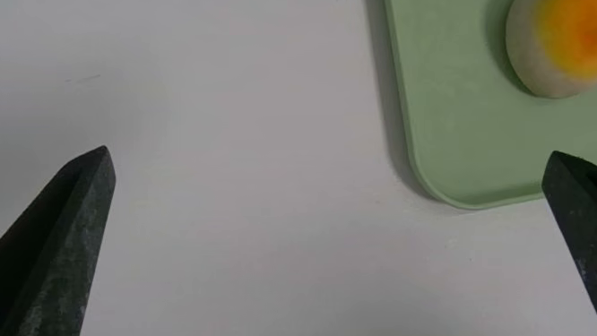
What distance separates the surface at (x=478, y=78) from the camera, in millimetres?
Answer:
It's 308 millimetres away.
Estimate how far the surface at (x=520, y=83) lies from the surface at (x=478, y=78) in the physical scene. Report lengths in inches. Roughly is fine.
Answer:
It's about 1 inch.
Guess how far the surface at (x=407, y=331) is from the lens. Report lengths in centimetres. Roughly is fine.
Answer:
About 30 centimetres.
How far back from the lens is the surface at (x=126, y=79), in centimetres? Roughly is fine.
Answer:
27 centimetres.
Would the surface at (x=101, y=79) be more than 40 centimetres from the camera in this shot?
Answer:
No
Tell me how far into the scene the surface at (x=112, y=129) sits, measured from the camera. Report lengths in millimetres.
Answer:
Around 267 millimetres.
